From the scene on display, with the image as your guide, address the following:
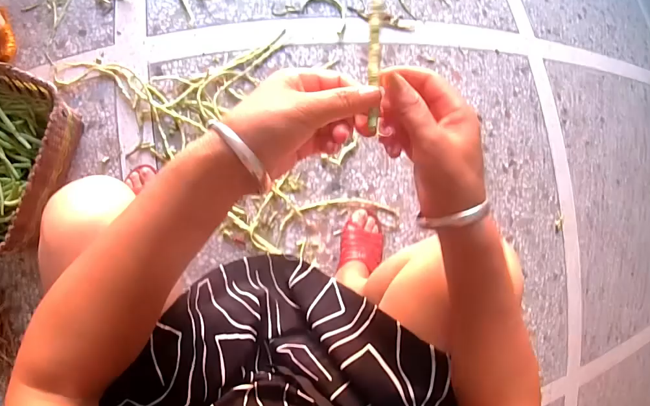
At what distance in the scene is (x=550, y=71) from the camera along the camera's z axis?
3.238 ft

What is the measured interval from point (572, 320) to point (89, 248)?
44.97 inches

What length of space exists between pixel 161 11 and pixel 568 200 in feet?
3.620

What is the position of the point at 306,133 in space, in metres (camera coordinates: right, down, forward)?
(-0.012, -0.045, 0.255)

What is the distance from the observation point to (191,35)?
0.736 m

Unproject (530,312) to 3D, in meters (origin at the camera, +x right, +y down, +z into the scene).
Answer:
(0.527, 0.255, 0.884)

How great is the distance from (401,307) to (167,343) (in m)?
0.215

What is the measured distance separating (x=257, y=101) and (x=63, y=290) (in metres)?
0.171

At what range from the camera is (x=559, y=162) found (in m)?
0.957

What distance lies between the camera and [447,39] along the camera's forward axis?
2.935ft

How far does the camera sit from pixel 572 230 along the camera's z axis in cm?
95.1

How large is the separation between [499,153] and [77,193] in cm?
88.6

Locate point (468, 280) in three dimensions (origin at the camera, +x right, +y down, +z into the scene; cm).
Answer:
(10.8, 5.5, 28.0)

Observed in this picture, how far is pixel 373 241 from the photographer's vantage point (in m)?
0.760

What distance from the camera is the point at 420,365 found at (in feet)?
1.116

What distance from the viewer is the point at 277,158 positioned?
0.253 metres

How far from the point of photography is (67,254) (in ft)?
0.754
